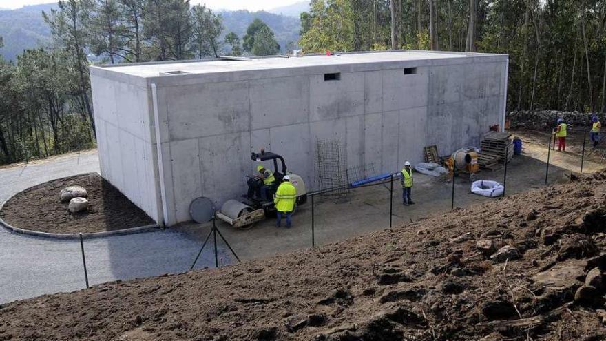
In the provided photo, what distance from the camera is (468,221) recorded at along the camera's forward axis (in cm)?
1164

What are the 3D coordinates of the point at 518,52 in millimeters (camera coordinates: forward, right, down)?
(38688, 16099, -8861)

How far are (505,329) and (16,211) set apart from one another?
1819 centimetres

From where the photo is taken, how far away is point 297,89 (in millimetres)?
19438

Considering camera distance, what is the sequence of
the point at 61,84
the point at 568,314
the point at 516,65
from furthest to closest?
the point at 61,84
the point at 516,65
the point at 568,314

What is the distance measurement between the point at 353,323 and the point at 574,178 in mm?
15104

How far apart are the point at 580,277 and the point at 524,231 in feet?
7.73

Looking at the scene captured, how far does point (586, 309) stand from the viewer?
6.57 metres

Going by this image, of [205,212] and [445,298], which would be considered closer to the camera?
[445,298]

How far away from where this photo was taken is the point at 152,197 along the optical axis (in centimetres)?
1731

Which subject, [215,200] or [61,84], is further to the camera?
[61,84]

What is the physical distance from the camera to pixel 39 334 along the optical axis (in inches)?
334

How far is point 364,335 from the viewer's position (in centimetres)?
653

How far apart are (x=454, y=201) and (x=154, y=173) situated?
10835 millimetres

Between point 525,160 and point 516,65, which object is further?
point 516,65

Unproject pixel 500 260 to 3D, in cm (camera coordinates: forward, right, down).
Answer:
(845, 322, 146)

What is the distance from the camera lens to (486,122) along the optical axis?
26.3 metres

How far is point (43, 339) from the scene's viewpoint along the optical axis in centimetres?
830

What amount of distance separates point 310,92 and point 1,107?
33300mm

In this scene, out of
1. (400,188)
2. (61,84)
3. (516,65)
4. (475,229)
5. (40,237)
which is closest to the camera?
(475,229)

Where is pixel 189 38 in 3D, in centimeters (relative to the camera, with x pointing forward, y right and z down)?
(5094, -1116, -1296)

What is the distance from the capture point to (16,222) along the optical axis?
58.5 ft

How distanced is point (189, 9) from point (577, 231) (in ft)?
152
